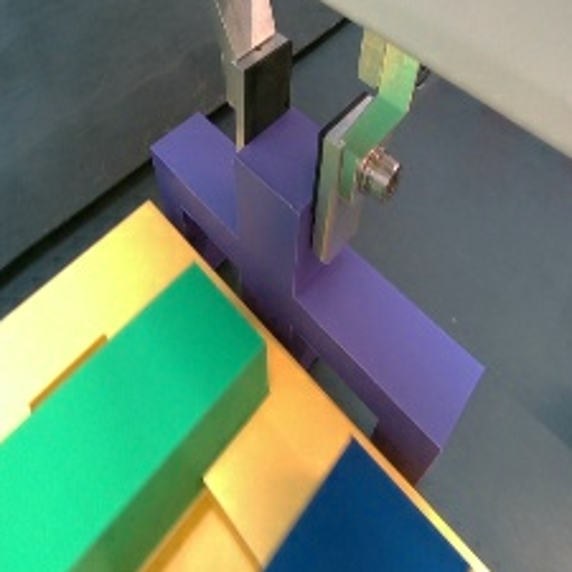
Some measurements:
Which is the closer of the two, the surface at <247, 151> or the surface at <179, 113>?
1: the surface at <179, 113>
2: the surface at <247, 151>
2

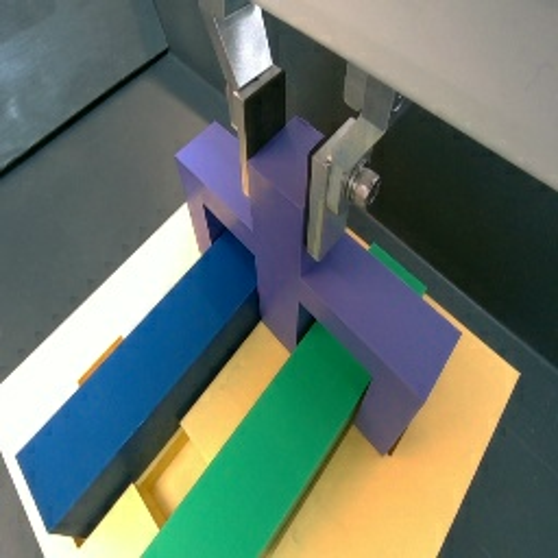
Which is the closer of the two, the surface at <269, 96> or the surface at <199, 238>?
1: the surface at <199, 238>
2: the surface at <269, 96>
2

